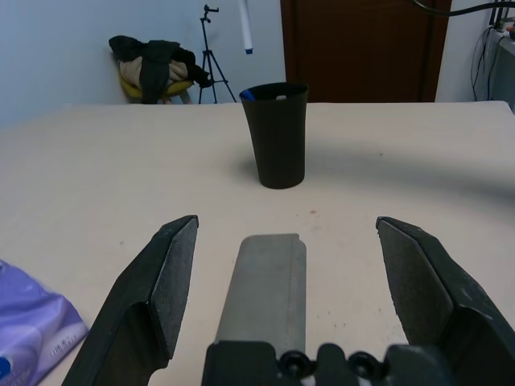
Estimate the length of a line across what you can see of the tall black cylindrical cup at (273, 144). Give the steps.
True size ≈ 13.0 cm
Edge pixels: (273, 84), (273, 188)
Apparent size = 188 - 84 = 104 px
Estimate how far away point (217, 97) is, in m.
2.459
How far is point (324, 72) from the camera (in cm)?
205.0
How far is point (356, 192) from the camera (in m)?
0.367
